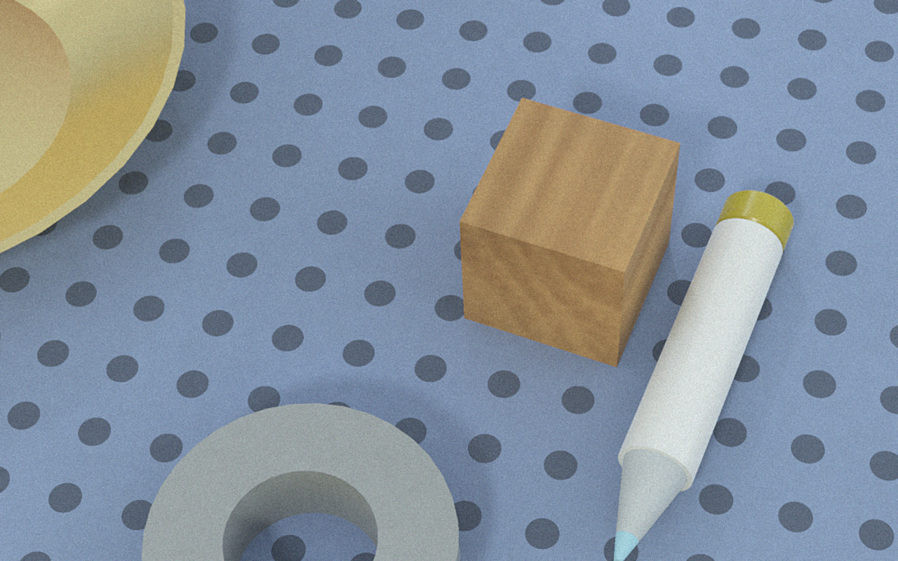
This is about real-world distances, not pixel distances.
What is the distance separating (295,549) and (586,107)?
0.141 m

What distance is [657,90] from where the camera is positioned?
1.491 feet

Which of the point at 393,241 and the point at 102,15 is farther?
the point at 102,15

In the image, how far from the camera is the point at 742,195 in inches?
16.32

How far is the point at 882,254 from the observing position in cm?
42.3

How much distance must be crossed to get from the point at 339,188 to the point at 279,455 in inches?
3.49

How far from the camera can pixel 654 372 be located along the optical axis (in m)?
0.392

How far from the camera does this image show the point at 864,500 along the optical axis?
385mm

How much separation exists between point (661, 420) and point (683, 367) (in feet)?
0.047

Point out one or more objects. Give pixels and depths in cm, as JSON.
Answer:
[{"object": "block", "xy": [567, 230], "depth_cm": 38.3}]

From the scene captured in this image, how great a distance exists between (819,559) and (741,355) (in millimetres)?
48

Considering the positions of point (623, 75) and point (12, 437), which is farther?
point (623, 75)

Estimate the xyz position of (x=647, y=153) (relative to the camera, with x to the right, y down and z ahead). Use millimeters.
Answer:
(44, -28, 394)

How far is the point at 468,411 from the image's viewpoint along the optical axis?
40.2 centimetres

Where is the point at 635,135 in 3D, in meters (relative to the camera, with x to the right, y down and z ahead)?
(0.042, -0.032, 0.397)

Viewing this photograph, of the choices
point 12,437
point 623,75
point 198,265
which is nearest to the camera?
point 12,437

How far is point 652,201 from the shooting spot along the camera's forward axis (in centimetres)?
38.7

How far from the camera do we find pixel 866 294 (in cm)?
41.6
